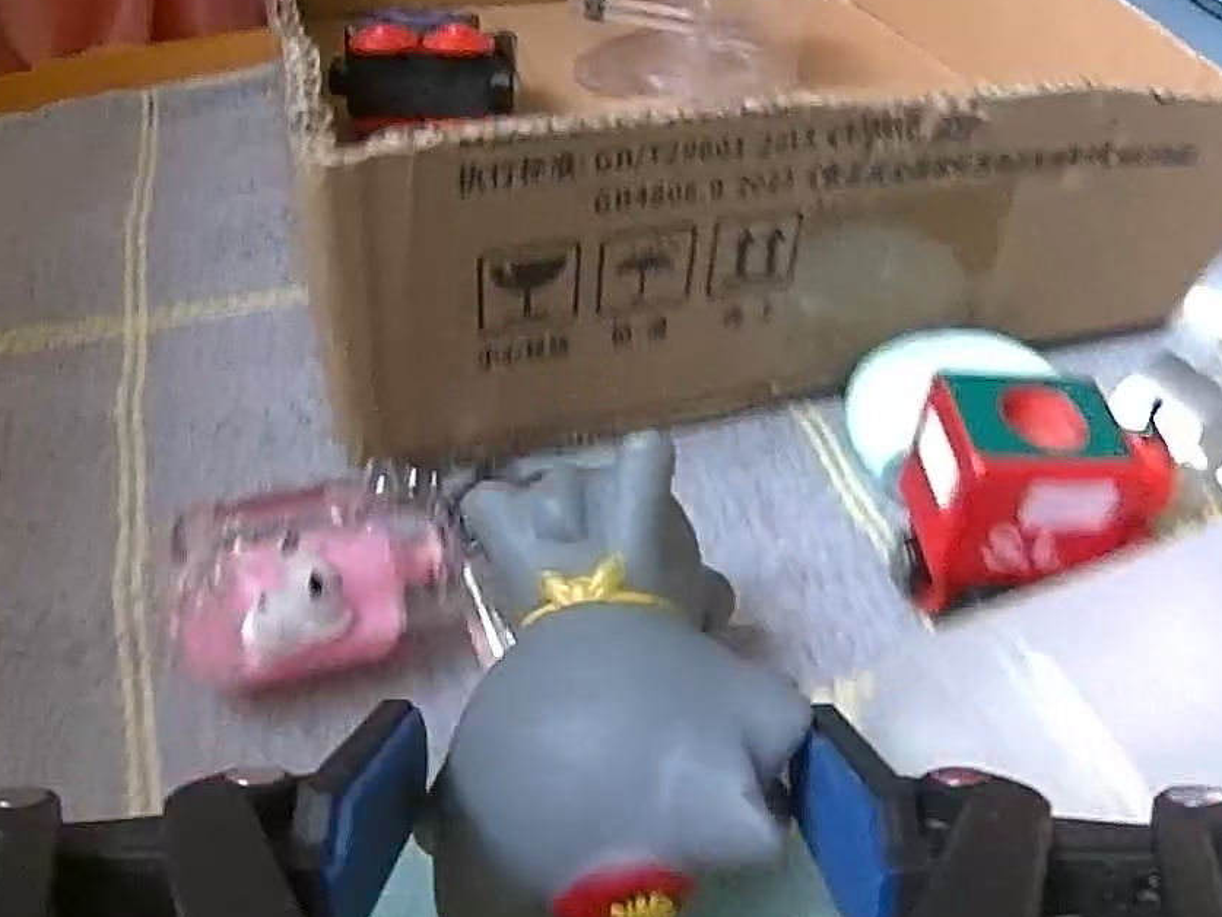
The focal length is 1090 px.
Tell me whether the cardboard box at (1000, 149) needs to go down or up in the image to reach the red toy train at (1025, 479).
down
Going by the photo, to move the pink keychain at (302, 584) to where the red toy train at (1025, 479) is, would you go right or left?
right
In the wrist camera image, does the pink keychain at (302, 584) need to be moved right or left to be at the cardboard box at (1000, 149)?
right
